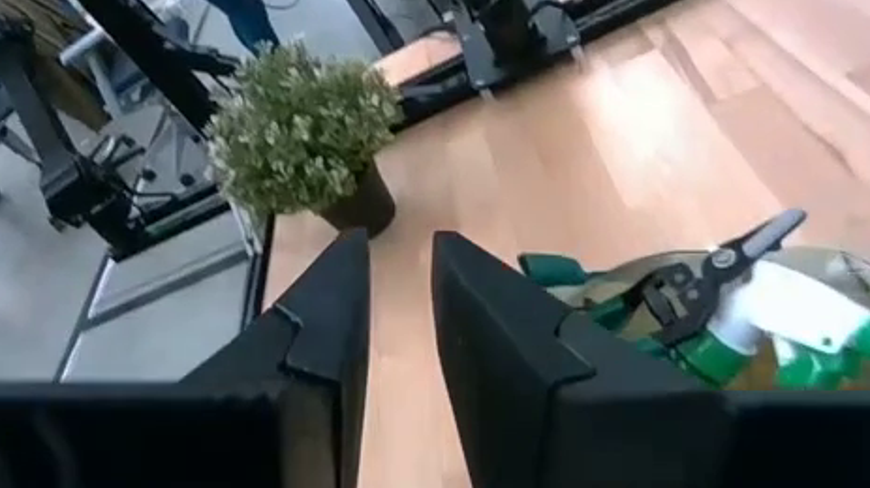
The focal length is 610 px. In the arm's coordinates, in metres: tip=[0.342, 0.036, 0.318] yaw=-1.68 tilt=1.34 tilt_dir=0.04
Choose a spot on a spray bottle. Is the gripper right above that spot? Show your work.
Spray bottle: at (793, 325)
Spot straight below the gripper: below the image
Gap right in the image ≈ 0.078 m
Gap up in the image ≈ 0.076 m
Image right, in the arm's axes = (cos(yaw), sin(yaw)) = (cos(-1.68), sin(-1.68)) = (-0.109, -0.994)
Image up, in the arm's axes = (-sin(yaw), cos(yaw)) = (0.994, -0.109)
Move = gap right · image right + gap up · image up = 0.078 · (-0.109, -0.994) + 0.076 · (0.994, -0.109) = (0.067, -0.086) m
Target = tip + move = (0.342, 0.036) + (0.067, -0.086) = (0.409, -0.050) m
Distance to move = √(0.067² + (-0.086)²) = 0.109 m
Lined up (within 0.02 m)? 0.109 ≥ 0.02, so no
